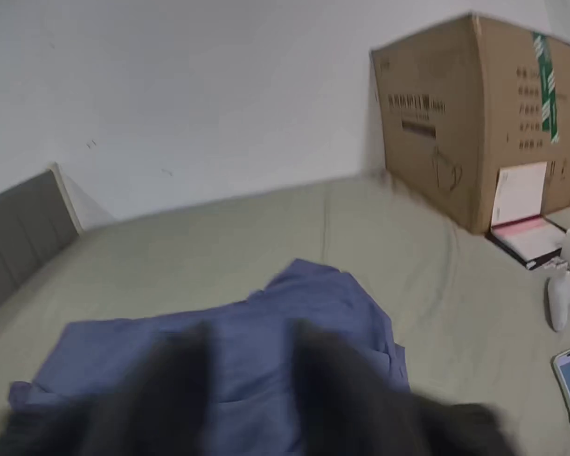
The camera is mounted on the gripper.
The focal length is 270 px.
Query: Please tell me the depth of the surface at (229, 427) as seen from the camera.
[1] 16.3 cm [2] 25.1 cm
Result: 2
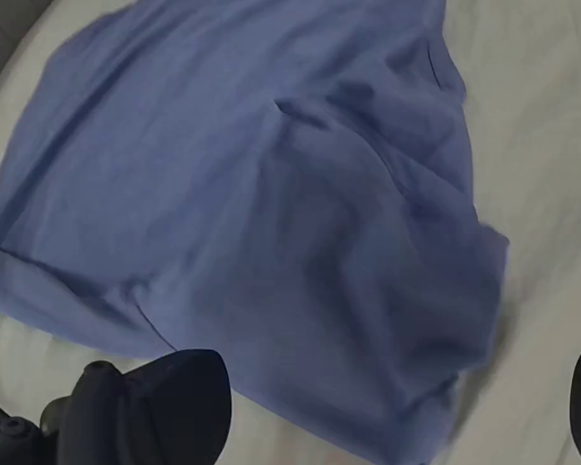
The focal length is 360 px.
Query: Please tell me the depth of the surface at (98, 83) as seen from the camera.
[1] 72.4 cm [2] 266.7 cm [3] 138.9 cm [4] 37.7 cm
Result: 4
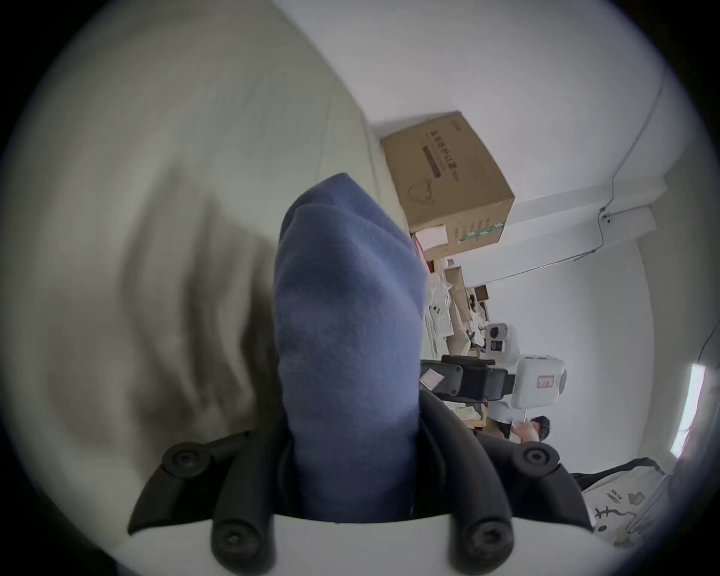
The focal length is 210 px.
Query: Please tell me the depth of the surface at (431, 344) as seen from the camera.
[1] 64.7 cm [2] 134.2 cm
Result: 1
